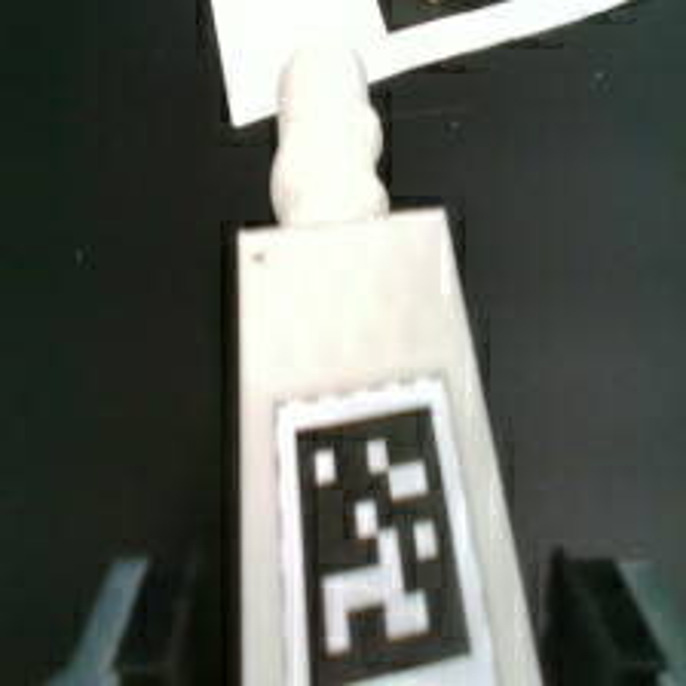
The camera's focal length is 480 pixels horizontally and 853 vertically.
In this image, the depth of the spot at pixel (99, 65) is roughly 0.142m.
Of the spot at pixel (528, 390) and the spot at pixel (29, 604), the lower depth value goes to the spot at pixel (29, 604).
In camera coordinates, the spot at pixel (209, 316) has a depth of 0.115m.
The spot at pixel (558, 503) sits 0.103m from the camera.
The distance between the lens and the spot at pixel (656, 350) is 0.118m.
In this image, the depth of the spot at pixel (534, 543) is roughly 0.100m.
